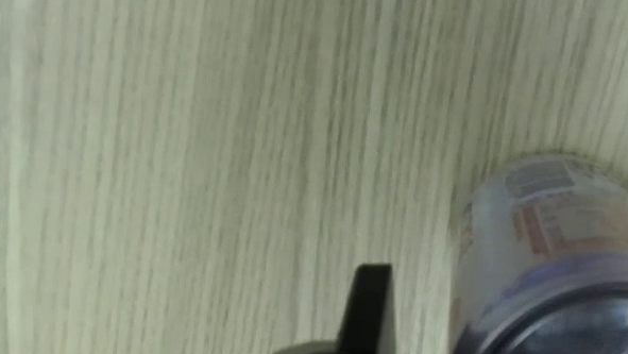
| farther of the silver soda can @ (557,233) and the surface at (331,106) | The surface at (331,106). |
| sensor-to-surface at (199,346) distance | 24.6 cm. |
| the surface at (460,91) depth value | 21.9 cm. |
